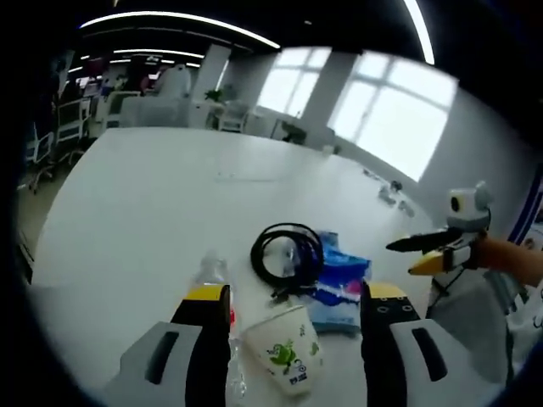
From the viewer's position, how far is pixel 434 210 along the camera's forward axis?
1735 mm

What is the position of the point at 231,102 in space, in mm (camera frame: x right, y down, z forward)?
(-986, -1813, 2570)

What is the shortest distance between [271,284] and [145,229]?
0.722 ft

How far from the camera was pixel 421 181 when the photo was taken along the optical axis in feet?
6.070

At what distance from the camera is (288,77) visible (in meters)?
3.232

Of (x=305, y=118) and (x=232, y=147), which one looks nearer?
(x=232, y=147)

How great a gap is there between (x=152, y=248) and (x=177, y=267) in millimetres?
54

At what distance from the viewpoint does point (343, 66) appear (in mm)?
2346

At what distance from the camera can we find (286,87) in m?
3.311

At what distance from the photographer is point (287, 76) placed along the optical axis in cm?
324.0

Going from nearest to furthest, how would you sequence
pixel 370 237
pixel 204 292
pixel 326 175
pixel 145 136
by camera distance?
1. pixel 204 292
2. pixel 370 237
3. pixel 145 136
4. pixel 326 175

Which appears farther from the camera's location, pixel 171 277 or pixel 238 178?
pixel 238 178

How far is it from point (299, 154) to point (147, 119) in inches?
36.08

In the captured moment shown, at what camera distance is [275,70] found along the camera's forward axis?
3.455 m

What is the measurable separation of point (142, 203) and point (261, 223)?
9.80 inches

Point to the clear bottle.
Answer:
(214,270)

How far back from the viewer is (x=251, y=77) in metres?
3.924

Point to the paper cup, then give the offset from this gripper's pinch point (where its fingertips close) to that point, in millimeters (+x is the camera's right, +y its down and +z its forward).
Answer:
[288, 348], offset (3, 69, -5)

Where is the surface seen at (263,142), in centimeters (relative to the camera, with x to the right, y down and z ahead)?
(-15.2, -39.5, 101.3)
